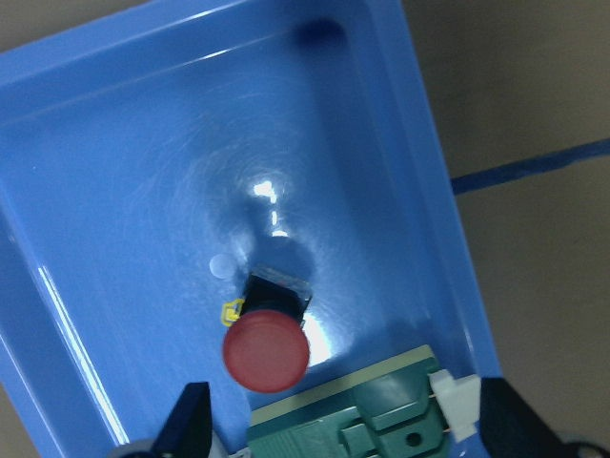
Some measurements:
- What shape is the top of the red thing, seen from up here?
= Round, like a disc
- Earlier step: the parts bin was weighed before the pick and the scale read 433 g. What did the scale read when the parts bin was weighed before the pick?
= The scale read 433 g.
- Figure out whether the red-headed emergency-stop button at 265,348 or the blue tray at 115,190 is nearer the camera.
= red-headed emergency-stop button
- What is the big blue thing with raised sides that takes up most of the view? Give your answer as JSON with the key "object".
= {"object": "tray"}
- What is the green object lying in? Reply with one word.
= Tray
